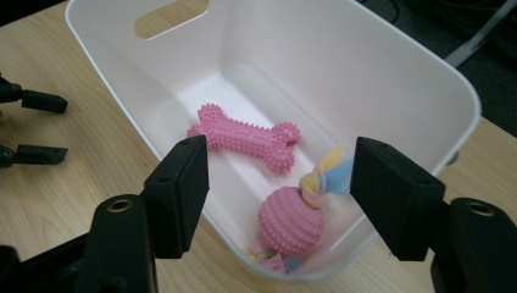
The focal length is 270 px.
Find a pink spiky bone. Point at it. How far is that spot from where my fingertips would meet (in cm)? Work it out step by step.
Where the fingertips would meet: pixel (278, 166), depth ≈ 11.2 cm
Pink spiky bone: pixel (265, 143), depth ≈ 26.6 cm
Ahead = object depth - fingertip depth = 26.6 - 11.2 = 15.4 cm
Right of the fingertips ≈ -0.1 cm
Down from the fingertips ≈ -1.2 cm
Distance = sqrt(ahead^2 + right^2 + down^2) = sqrt(15.4^2 + (-0.1)^2 + (-1.2)^2) = 15.4 cm
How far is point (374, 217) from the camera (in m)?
0.090
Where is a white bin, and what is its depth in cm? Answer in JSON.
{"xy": [304, 62], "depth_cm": 28.0}
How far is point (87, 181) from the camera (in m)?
0.282
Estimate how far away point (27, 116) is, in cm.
31.8
